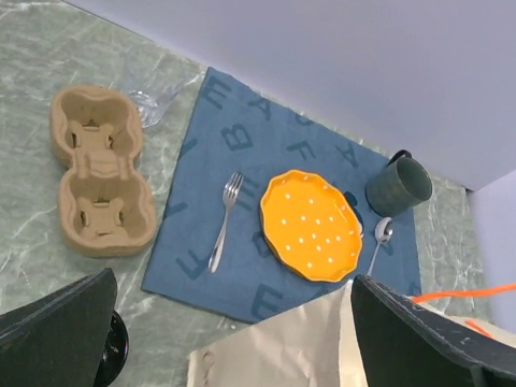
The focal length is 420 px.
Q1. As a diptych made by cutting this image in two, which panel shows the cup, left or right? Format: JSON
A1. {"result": "right"}

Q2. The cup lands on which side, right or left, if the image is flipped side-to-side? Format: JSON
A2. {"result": "left"}

